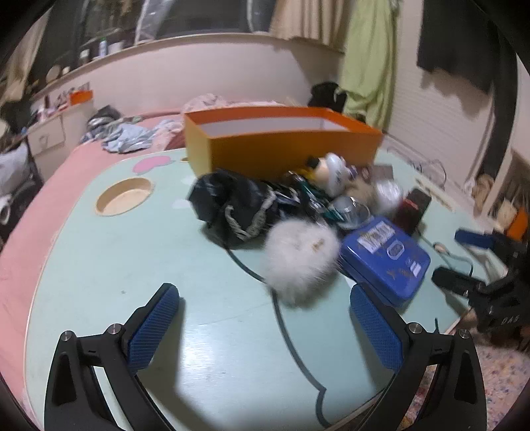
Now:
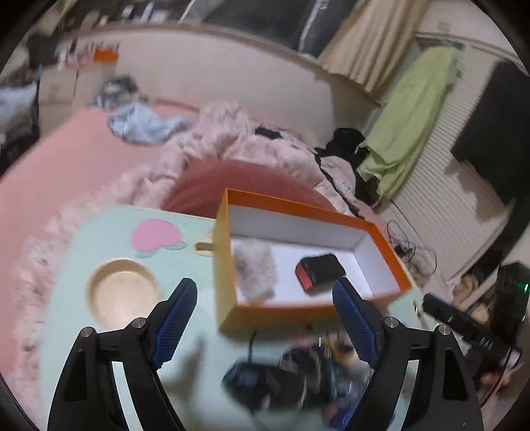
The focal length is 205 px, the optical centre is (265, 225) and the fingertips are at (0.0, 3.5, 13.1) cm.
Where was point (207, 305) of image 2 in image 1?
[189, 184]
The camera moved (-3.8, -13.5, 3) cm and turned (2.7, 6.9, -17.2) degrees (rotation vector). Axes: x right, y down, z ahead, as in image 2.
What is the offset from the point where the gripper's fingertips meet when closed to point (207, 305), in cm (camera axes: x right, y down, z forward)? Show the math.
In image 1: (189, 184)
Lens distortion: too large to triangulate
Depth by eye ≈ 17.0 cm
Right of the camera ≈ -5.3 cm
Down from the camera ≈ 7.2 cm
From the fingertips = (right, down, depth) − fingertips = (-5.3, 7.2, 17.0) − (0.0, 3.5, 13.1) = (-5.3, 3.7, 3.9) cm
Is that point where the fingertips would close? no
